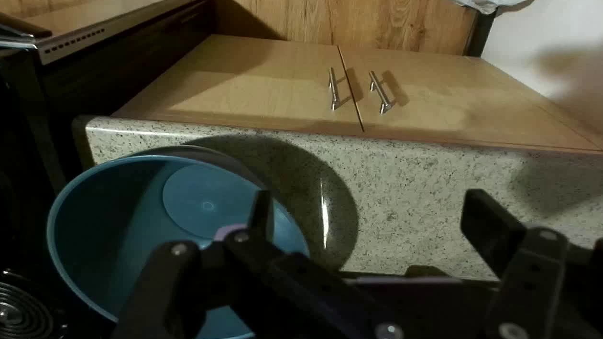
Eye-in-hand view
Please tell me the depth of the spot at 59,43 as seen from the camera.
I'd say 432 mm.
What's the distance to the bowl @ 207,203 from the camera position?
The bowl @ 207,203 sits about 510 mm away.
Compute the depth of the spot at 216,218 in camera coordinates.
Looks like 522 mm.
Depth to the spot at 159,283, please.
Roughly 92 mm from the viewpoint.
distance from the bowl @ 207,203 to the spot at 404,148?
~287 mm
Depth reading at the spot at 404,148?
Looks like 470 mm.
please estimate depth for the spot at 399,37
Its depth is about 1155 mm.
